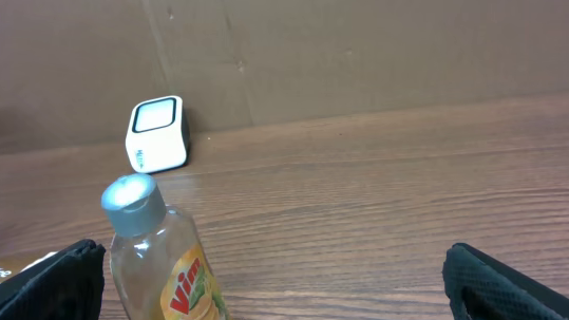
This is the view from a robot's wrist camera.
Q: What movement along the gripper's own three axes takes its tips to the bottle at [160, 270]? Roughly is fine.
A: 70 mm to the left, 84 mm down and 75 mm forward
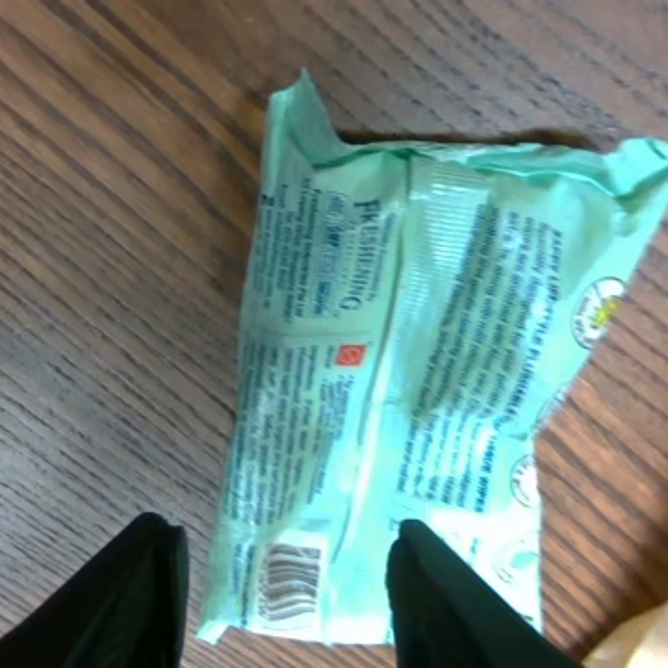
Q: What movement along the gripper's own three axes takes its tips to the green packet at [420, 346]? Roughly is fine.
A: 24 mm to the right, 25 mm up and 22 mm forward
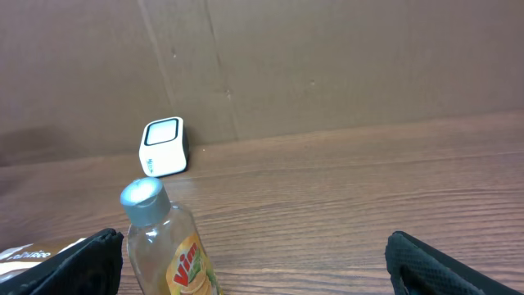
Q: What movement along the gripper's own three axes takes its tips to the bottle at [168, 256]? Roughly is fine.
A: 69 mm to the left, 87 mm down and 74 mm forward
